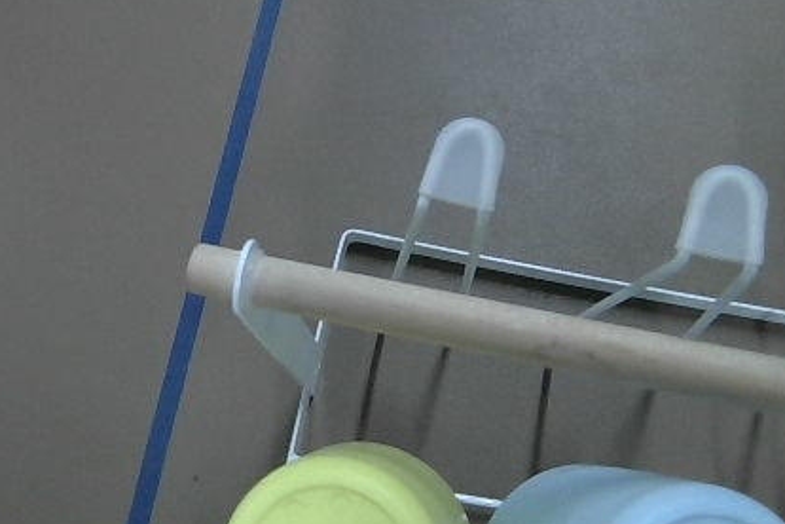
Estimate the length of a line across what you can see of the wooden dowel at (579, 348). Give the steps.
True size ≈ 1.1 cm
Edge pixels: (576, 367), (585, 320)
Size in pixels = √((585 - 576)² + (367 - 320)²) = 48 px
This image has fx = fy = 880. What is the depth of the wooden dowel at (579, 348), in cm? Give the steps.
Depth = focal length · true size / size in pixels = 880 · 1.1 / 48 = 20.2 cm
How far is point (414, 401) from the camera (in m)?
0.38
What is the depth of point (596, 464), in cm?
36.1
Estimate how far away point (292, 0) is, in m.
0.44
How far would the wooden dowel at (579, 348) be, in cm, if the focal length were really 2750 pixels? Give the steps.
Depth = focal length · true size / size in pixels = 2750 · 1.1 / 48 = 63.0 cm
